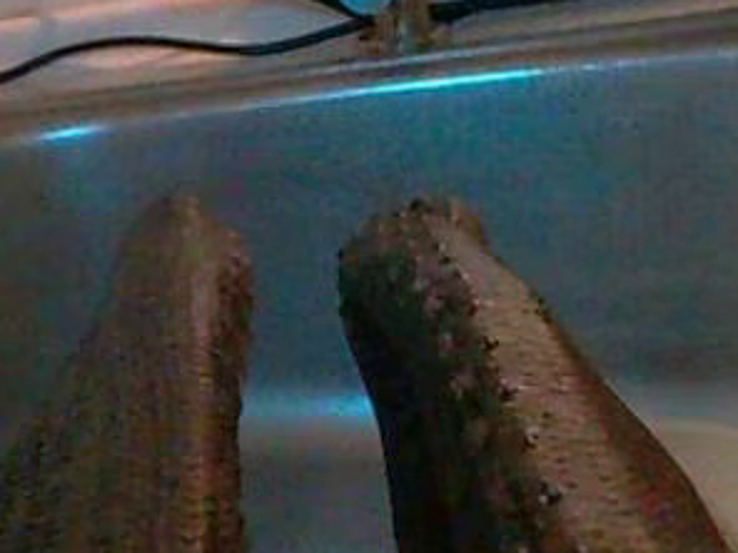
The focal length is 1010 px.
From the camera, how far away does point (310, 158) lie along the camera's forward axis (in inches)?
17.66

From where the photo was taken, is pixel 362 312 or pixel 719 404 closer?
pixel 362 312

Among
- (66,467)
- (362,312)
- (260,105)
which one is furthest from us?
(260,105)

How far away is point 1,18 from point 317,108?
22.1 cm

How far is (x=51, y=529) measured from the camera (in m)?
0.061

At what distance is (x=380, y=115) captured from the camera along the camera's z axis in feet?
1.441

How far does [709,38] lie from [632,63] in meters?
0.032

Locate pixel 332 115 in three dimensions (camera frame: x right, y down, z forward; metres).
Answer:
(-0.017, -0.073, 0.442)

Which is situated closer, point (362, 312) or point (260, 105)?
point (362, 312)

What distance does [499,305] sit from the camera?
0.259 feet

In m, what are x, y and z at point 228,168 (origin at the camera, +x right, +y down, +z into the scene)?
(-0.065, -0.050, 0.453)

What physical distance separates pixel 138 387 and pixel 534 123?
0.379 meters

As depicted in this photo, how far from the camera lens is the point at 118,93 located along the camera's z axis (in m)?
0.466

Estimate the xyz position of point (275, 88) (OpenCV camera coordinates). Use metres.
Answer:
(-0.043, -0.087, 0.448)

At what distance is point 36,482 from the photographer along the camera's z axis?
65 mm

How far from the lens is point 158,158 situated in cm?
45.3

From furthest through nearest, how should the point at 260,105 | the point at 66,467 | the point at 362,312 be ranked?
the point at 260,105 > the point at 362,312 > the point at 66,467

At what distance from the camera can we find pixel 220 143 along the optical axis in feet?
1.477

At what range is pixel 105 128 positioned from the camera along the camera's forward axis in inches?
17.79

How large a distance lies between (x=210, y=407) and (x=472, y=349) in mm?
20

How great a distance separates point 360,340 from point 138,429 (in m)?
0.036
